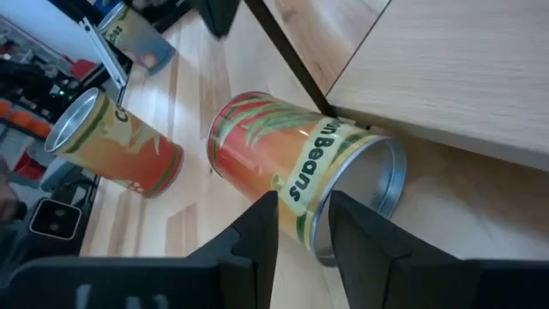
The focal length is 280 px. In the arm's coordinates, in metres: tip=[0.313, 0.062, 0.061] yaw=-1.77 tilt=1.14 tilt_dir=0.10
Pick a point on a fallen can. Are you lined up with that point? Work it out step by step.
Fallen can: at (296, 175)
Where the gripper would land if lowered straight down: (309, 208)
Error right in the picture ≈ -0.003 m
Error up in the picture ≈ 0.015 m
Picture right, in the arm's axes = (cos(yaw), sin(yaw)) = (cos(-1.77), sin(-1.77)) = (-0.198, -0.980)
Picture up, in the arm's axes = (-sin(yaw), cos(yaw)) = (0.980, -0.198)
Move = error right × picture right + error up × picture up = -0.003 × (-0.198, -0.980) + 0.015 × (0.980, -0.198) = (0.015, 0.000) m
New position = tip + move = (0.313, 0.062) + (0.015, 0.000) = (0.328, 0.062) m
Length of the move = √(0.015² + 0.000²) = 0.015 m
Lined up (within 0.02 m)? 0.015 < 0.02, so yes
